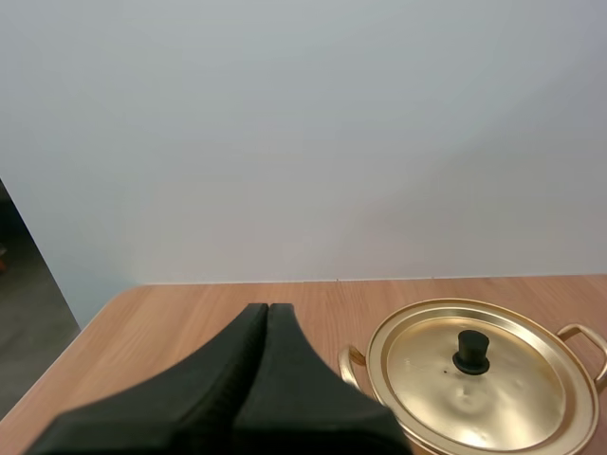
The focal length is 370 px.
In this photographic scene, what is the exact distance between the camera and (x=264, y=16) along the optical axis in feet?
1.293

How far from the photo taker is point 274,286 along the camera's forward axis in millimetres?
549

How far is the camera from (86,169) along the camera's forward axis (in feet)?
1.621

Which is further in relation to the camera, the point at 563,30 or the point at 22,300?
the point at 22,300

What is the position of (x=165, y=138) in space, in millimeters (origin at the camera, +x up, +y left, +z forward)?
(112, 184, 468)

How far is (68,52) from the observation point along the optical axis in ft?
1.386

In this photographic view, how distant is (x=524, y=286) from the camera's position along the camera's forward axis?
0.502m

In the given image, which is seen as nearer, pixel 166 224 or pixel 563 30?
pixel 563 30

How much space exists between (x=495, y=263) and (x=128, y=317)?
0.520 metres

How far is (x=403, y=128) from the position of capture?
443mm

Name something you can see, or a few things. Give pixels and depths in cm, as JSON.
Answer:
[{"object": "pot", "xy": [483, 380], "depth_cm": 28.3}]

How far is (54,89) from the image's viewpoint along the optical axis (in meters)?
0.444

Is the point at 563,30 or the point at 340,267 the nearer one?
the point at 563,30

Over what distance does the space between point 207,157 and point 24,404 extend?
33.7 cm

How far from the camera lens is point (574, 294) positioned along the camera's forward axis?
1.572 feet

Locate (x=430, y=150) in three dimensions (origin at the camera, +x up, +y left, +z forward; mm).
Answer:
(94, -147, 453)

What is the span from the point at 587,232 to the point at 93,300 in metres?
0.745

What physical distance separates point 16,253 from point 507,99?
2.634 meters
